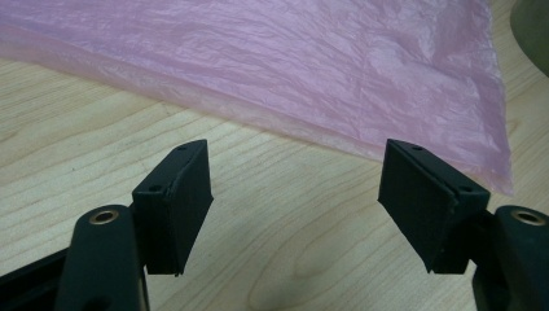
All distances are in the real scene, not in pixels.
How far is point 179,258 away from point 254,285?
0.157 ft

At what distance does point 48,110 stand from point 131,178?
6.5 centimetres

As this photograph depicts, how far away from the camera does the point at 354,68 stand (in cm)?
17.6

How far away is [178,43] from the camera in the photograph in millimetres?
179

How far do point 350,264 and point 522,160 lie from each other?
0.374 ft

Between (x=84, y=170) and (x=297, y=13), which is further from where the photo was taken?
(x=297, y=13)

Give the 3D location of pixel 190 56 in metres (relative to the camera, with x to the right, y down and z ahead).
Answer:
(-0.052, -0.062, 0.174)

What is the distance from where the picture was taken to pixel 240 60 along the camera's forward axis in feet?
0.573

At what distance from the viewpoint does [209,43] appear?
181mm

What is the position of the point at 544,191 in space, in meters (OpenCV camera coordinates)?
(0.135, 0.018, 0.140)

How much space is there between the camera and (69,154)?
0.136 metres

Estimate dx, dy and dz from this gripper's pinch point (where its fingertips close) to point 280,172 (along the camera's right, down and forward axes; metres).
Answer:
(-0.007, 0.001, 0.024)

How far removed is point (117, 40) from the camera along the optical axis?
0.178 m

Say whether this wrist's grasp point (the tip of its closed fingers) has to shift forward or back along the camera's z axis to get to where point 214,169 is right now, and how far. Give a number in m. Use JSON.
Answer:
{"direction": "forward", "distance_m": 0.023}

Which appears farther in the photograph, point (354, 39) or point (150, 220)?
point (354, 39)

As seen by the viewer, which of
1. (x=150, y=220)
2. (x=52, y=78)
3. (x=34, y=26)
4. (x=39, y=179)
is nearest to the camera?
(x=150, y=220)

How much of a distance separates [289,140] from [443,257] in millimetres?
89

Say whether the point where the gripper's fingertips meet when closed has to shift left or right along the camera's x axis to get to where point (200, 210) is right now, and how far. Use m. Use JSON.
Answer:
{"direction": "left", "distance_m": 0.034}

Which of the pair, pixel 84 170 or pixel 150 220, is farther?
pixel 84 170

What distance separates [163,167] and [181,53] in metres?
0.118

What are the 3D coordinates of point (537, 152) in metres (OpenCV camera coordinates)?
(0.143, -0.002, 0.152)

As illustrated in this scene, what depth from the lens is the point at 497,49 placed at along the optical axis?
7.65 inches

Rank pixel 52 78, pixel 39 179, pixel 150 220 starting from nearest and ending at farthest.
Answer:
pixel 150 220, pixel 39 179, pixel 52 78

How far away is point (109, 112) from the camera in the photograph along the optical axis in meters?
0.150

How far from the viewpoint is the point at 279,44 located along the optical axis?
18.3cm

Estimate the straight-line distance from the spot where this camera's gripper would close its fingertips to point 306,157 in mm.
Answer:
30

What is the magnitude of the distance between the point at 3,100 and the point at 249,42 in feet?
0.461
